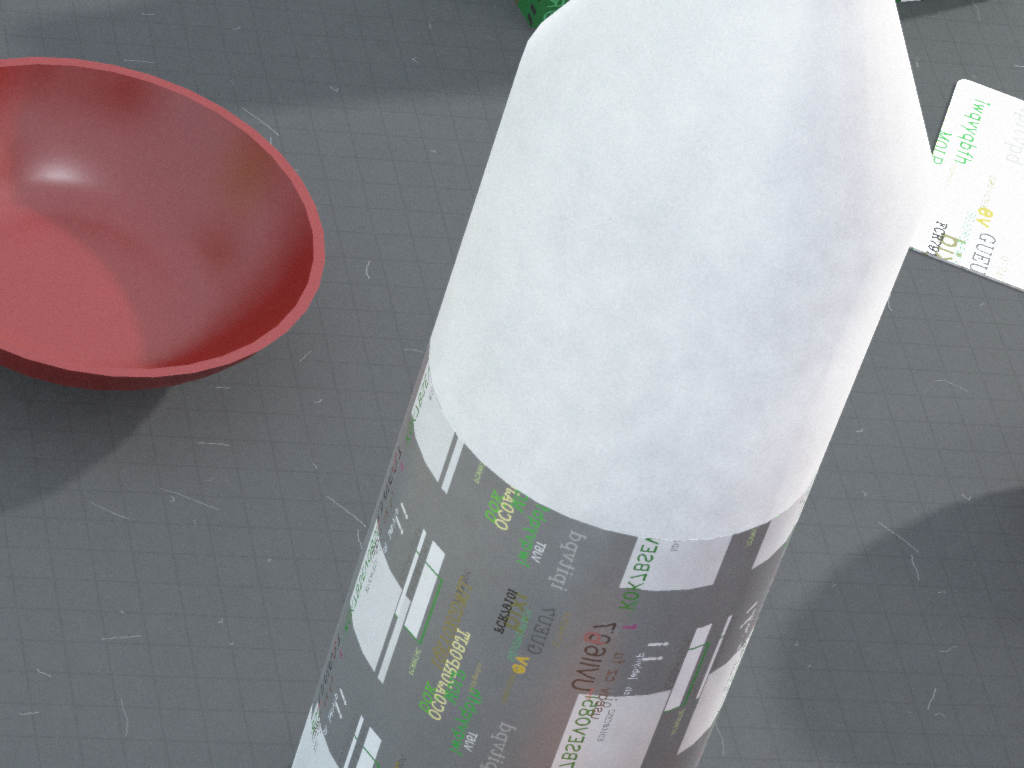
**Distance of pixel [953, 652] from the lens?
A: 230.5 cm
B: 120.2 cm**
B: 120.2 cm

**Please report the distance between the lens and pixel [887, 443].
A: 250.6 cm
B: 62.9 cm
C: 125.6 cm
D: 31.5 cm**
C: 125.6 cm

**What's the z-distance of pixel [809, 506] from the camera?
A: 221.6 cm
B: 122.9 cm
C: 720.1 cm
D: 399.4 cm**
B: 122.9 cm

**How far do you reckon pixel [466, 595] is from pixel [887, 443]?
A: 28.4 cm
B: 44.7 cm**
A: 28.4 cm

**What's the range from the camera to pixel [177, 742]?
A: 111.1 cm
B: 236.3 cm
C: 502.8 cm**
A: 111.1 cm

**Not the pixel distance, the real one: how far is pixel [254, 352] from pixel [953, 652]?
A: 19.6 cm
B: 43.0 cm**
A: 19.6 cm

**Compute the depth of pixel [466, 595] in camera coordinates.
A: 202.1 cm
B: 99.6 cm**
B: 99.6 cm

